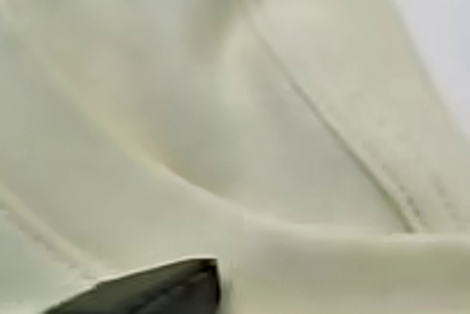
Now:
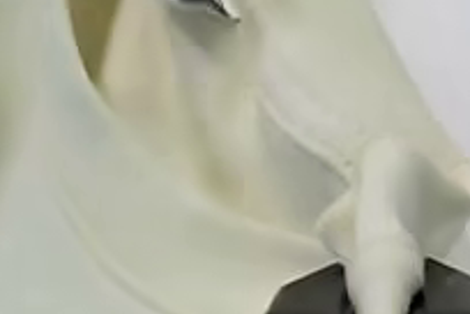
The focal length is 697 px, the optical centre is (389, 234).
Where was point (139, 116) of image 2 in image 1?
out of view
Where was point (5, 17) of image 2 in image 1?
out of view
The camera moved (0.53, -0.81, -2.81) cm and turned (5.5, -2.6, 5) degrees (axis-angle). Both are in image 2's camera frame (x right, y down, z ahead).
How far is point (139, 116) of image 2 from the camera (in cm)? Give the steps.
Same point in image 1: out of view, so can't triangulate
Estimated depth ≈ 14.9 cm
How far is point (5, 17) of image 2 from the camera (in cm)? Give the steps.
Same point in image 1: out of view, so can't triangulate
Estimated depth ≈ 17.2 cm
